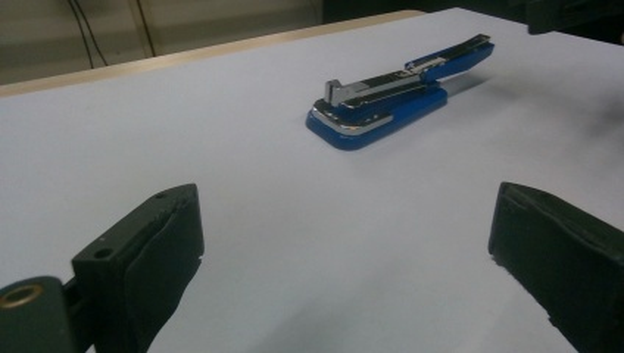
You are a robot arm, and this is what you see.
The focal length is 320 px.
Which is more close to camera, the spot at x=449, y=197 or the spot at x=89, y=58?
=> The spot at x=449, y=197 is the nearer one.
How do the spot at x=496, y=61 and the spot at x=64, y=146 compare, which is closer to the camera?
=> The spot at x=64, y=146 is closer.
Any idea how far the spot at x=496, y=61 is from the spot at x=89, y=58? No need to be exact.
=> The distance is about 131 centimetres.
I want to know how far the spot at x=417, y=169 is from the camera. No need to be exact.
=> Roughly 22 centimetres from the viewpoint.
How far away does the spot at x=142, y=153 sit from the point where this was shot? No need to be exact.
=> Its depth is about 23 centimetres.
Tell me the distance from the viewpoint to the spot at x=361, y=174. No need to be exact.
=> Approximately 22 centimetres.
